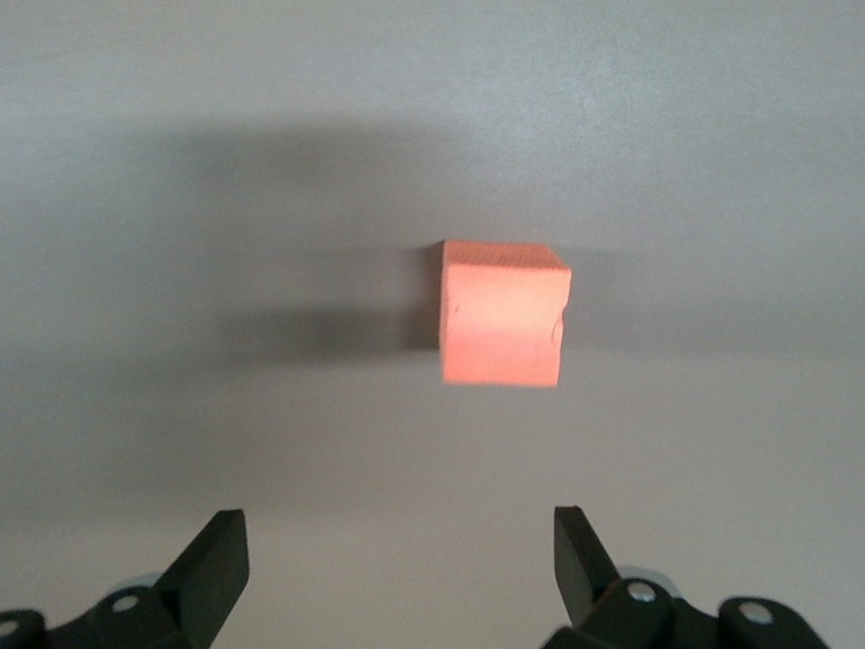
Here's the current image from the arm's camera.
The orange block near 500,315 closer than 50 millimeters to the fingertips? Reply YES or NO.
NO
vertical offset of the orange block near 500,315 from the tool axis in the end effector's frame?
54 millimeters up
